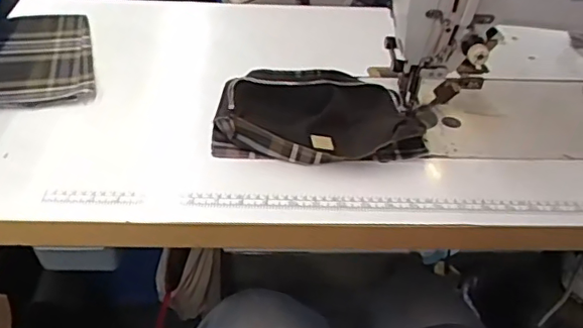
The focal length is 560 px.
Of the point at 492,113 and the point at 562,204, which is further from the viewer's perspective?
the point at 492,113

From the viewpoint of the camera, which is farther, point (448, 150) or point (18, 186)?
point (448, 150)

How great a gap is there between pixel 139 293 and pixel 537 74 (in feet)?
3.150

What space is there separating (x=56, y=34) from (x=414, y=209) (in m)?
0.562

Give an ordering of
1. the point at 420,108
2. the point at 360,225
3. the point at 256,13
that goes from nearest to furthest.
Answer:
the point at 360,225 < the point at 420,108 < the point at 256,13

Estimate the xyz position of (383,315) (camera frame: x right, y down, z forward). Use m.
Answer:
(0.184, 0.302, 1.123)

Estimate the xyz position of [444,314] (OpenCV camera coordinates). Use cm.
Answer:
(30.3, 29.9, 112.3)

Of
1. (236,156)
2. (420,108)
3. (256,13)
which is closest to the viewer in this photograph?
(236,156)

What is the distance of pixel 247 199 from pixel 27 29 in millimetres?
474

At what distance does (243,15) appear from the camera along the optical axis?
3.024ft

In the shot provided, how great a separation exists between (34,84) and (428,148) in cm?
49.0

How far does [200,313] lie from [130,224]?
0.481 metres

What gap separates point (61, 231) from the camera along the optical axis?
0.540 meters

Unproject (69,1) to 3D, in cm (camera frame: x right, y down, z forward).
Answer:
(-34.7, -25.3, 87.1)

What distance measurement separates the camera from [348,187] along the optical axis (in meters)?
0.600

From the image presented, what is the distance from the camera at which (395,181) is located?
0.611m

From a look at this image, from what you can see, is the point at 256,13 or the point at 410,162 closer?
the point at 410,162

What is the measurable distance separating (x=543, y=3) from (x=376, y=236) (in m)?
0.292

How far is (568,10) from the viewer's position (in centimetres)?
59.3

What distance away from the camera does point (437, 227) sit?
566 millimetres

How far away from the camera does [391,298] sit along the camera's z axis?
3.669 feet

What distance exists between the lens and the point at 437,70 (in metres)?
0.652

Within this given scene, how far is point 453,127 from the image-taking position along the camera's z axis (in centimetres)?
69.7
